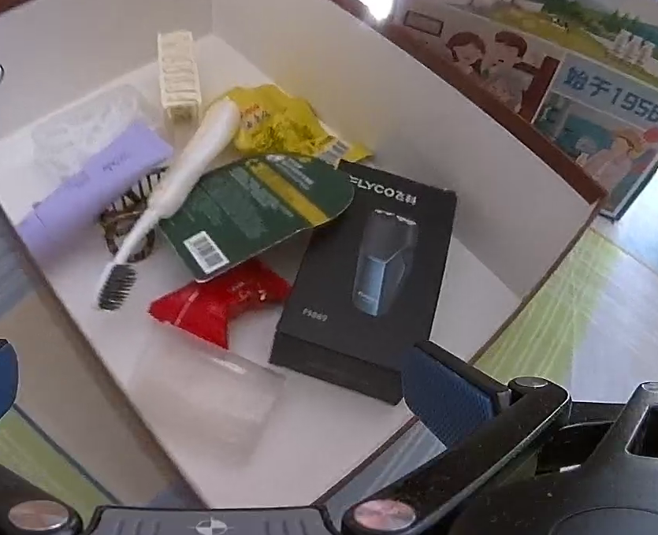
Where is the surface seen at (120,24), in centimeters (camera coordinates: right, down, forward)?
(-15.1, -18.1, 39.0)

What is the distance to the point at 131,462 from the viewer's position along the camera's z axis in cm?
29.4

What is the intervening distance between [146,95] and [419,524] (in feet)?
1.395

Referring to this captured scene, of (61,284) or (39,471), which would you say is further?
(61,284)

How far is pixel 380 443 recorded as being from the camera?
0.319 meters

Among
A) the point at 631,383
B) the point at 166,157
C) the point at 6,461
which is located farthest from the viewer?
the point at 631,383

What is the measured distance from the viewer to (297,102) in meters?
0.431

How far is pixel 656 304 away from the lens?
1.307 feet

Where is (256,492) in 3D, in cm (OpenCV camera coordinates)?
(-3.4, 11.9, 29.4)

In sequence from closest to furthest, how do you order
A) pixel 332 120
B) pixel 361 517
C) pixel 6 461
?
pixel 361 517 < pixel 6 461 < pixel 332 120

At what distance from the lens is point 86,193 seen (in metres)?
0.320

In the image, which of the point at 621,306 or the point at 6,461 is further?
the point at 621,306

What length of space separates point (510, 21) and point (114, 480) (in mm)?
350

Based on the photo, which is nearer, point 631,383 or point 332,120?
point 631,383

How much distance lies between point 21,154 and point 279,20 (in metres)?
0.213

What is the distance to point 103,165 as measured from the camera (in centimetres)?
32.8

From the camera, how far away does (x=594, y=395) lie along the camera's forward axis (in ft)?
1.166

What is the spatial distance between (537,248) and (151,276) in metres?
0.236

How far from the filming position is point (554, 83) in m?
0.354

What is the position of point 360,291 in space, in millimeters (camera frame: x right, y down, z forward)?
(17, 13, 317)

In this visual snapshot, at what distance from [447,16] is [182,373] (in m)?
0.266

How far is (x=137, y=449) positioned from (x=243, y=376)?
0.233 ft

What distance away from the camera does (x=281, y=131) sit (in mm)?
400
